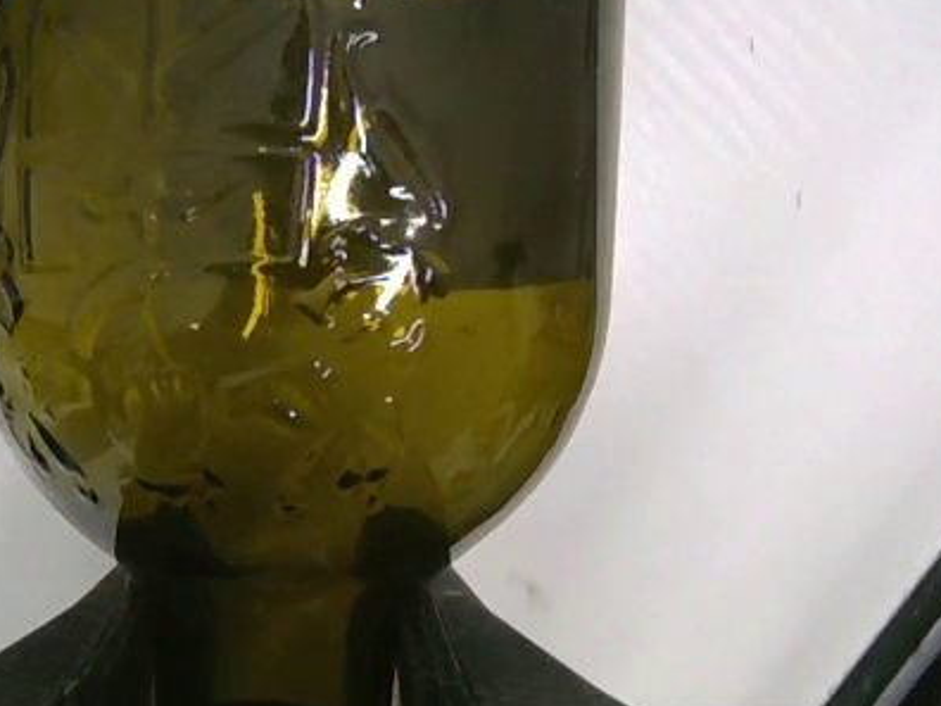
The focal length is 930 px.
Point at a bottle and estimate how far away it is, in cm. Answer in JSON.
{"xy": [288, 129], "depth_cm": 8.5}
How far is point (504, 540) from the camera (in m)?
0.20
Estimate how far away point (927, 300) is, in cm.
21.8
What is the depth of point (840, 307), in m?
0.21
